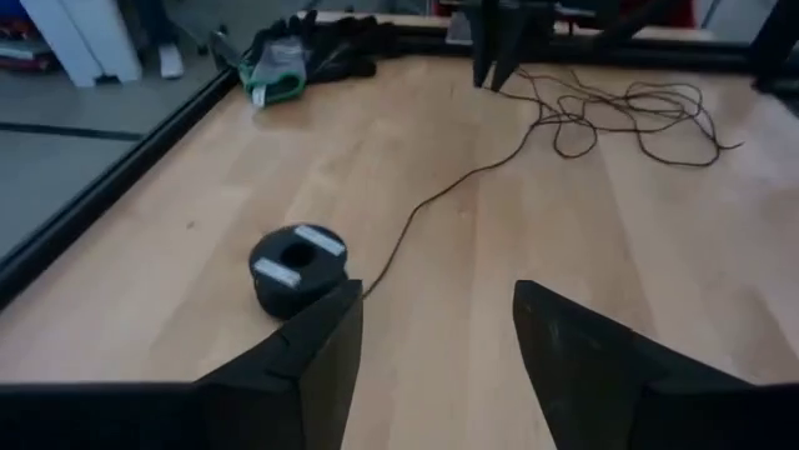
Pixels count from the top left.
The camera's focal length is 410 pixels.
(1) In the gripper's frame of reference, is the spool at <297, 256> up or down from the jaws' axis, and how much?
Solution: 0.064 metres down
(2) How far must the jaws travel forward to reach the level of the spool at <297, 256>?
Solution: approximately 0.172 metres
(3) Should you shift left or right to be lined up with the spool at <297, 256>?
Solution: left
